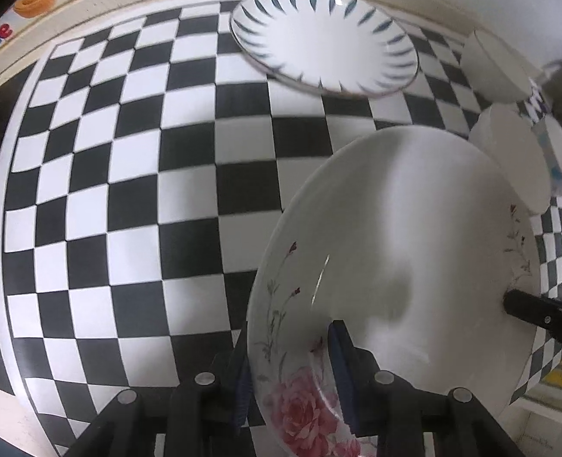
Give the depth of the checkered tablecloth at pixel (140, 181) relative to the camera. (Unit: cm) 21.8 cm
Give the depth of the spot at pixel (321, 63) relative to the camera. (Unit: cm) 25.7 cm
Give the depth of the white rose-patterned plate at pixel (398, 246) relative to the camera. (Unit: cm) 17.2 cm
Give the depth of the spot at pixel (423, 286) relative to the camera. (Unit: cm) 17.4 cm
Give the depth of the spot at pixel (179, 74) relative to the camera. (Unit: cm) 24.2 cm
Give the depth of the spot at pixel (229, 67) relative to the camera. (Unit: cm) 24.7 cm
